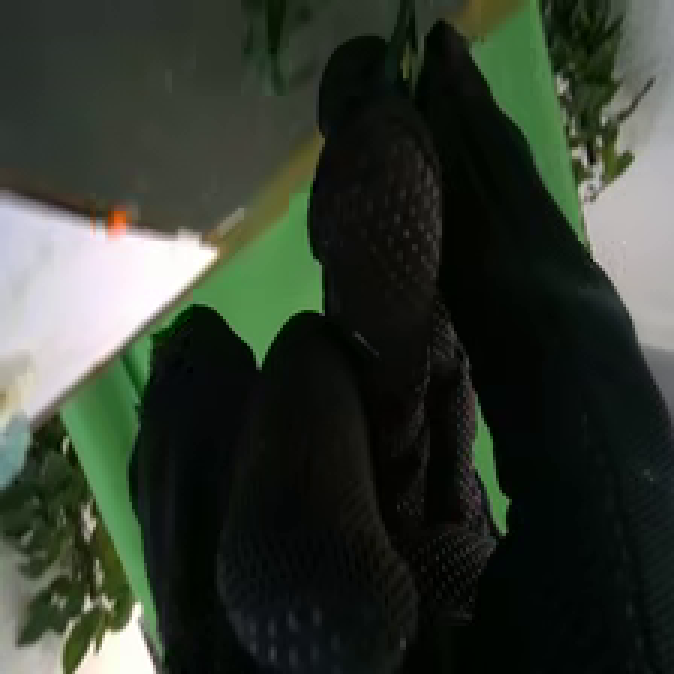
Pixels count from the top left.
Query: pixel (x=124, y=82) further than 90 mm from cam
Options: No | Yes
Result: Yes
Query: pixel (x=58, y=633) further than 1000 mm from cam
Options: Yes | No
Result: Yes
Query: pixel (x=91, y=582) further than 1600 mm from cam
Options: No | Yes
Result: Yes
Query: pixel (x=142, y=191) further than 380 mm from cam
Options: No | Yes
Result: No
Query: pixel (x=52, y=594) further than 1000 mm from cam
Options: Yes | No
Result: Yes
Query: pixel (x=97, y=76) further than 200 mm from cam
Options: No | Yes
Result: No
